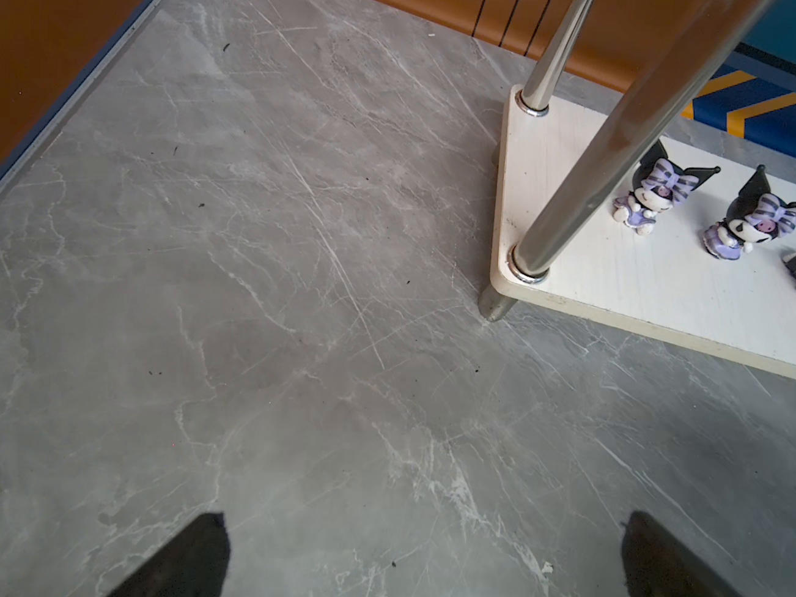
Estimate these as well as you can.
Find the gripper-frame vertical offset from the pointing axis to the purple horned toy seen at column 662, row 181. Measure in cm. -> It's 3.0 cm up in the gripper's frame.
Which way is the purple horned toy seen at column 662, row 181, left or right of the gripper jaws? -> From what I can see, right.
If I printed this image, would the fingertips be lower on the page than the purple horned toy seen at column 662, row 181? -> Yes.
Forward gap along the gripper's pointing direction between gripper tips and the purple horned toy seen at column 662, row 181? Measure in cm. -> Close to 21.9 cm.
